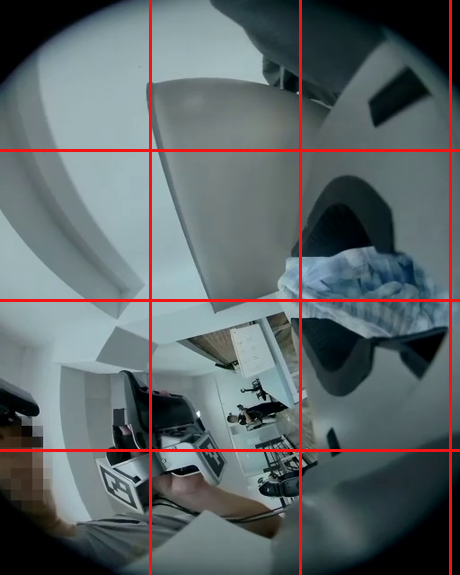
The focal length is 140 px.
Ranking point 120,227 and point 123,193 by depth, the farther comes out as point 120,227.
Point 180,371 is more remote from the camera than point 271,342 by 1.69 meters.
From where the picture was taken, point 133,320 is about 0.52 meters away.
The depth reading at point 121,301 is 0.57 meters.
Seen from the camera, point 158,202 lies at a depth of 0.36 meters.
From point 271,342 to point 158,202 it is 0.95 meters.
